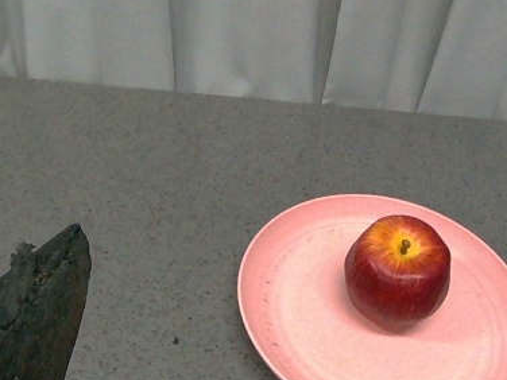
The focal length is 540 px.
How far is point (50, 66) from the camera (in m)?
0.750
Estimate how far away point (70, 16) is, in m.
0.704
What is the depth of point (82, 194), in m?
0.551
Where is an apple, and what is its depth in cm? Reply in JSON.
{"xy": [398, 260], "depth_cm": 38.8}
